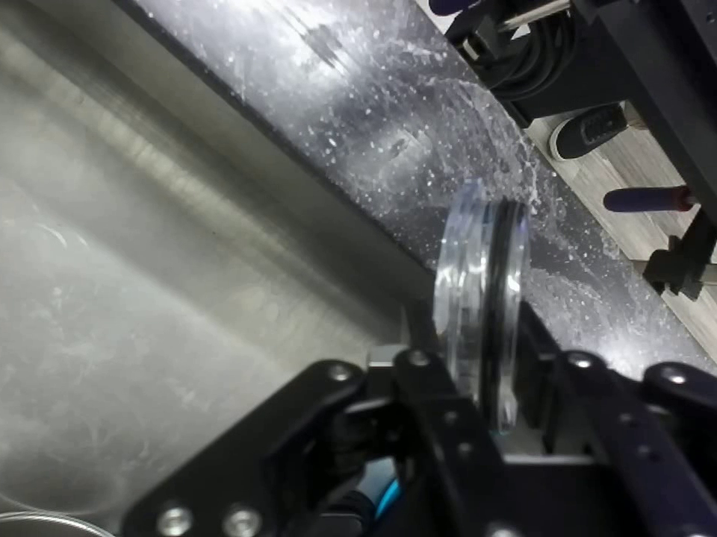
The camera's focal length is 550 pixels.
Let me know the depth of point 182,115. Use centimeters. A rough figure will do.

28 centimetres

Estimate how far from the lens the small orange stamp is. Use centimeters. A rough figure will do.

I can't see the small orange stamp here.

